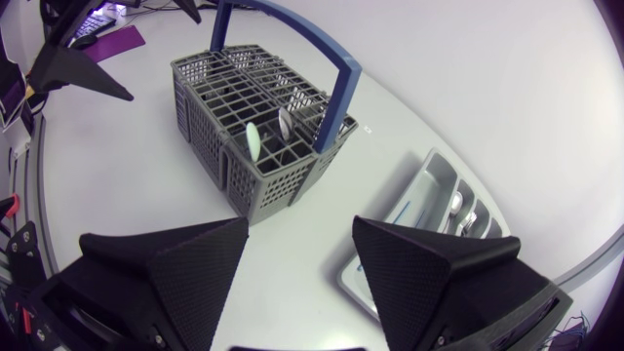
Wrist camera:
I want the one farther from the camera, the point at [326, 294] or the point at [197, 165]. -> point at [197, 165]
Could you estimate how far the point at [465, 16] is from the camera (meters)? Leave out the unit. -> 0.373
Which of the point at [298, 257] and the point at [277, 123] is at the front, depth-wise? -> point at [277, 123]
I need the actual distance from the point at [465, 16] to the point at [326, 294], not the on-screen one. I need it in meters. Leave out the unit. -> 0.709
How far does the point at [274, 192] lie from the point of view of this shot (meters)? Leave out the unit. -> 0.215
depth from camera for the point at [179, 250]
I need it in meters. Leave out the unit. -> 0.053
